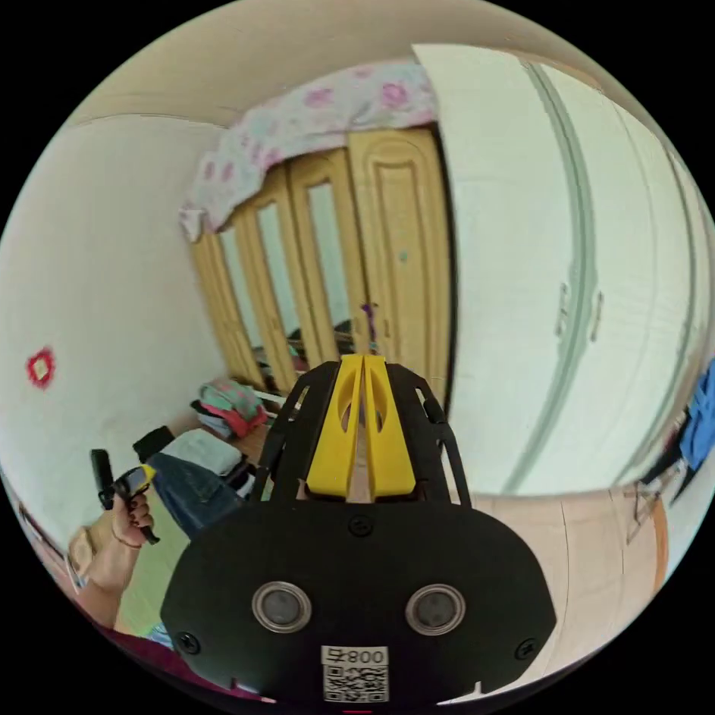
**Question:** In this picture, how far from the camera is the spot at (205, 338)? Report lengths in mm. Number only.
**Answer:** 1569

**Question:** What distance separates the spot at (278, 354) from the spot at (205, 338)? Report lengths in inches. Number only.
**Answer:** 32.1

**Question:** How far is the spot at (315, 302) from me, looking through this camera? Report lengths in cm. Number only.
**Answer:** 113.3

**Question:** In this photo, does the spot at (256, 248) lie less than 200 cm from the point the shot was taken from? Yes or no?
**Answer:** Yes

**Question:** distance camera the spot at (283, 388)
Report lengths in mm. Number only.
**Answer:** 1515

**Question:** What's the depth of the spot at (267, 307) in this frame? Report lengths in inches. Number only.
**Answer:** 50.4

